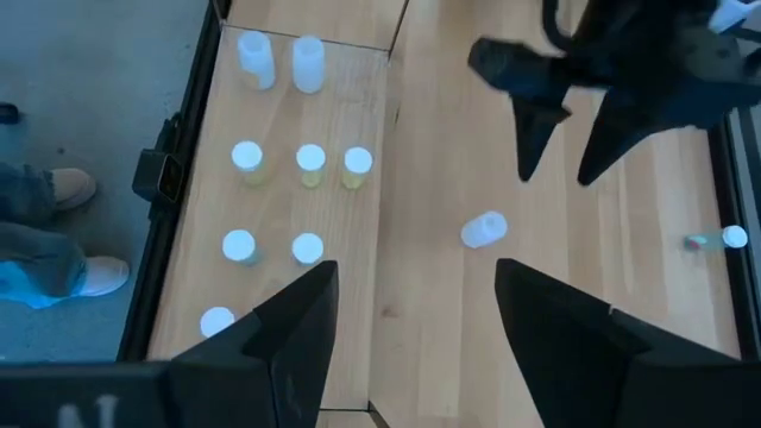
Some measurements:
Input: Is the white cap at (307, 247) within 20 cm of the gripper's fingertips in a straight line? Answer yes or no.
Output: No
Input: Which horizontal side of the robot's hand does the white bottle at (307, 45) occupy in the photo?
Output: left
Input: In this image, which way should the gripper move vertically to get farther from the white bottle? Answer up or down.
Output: down
